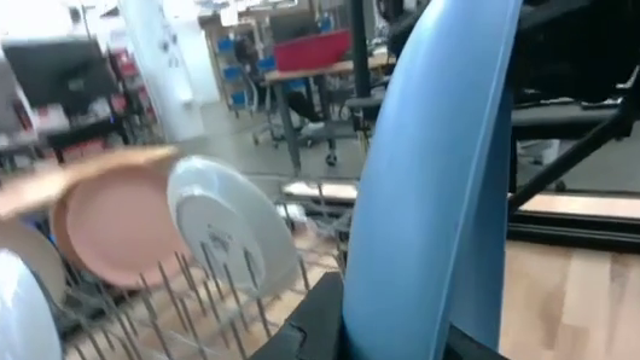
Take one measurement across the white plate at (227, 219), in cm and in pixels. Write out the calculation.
True span ≈ 19.0 cm
Opposite edges: (187, 157), (273, 292)
Apparent span = √((273 - 187)² + (292 - 157)²) = 160 px
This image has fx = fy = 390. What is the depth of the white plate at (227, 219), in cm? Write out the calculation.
Distance from the camera = focal length · true span / apparent span = 390 · 19.0 / 160 = 46.3 cm
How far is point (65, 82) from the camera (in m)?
2.61
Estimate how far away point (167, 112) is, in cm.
532.7
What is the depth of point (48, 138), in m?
2.64
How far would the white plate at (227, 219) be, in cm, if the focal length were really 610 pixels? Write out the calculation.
Distance from the camera = focal length · true span / apparent span = 610 · 19.0 / 160 = 72.4 cm
